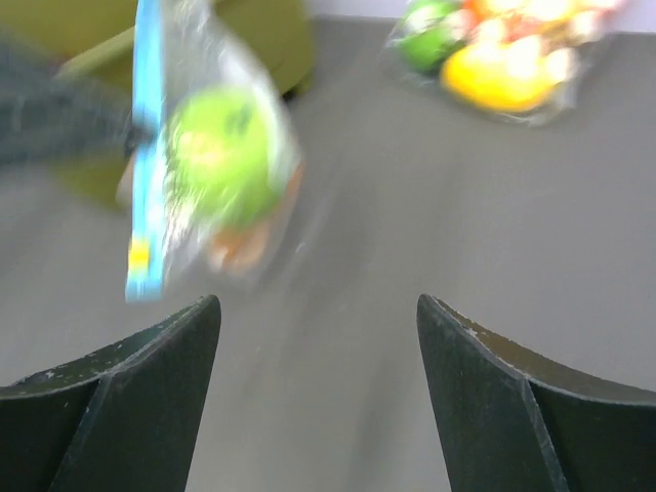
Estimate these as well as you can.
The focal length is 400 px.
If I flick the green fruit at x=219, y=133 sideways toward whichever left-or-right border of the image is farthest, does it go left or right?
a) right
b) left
a
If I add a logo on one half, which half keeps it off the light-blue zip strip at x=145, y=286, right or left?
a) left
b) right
b
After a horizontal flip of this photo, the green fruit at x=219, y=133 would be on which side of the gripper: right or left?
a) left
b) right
b
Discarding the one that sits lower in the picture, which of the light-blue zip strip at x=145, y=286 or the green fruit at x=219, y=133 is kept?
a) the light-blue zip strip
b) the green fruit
b
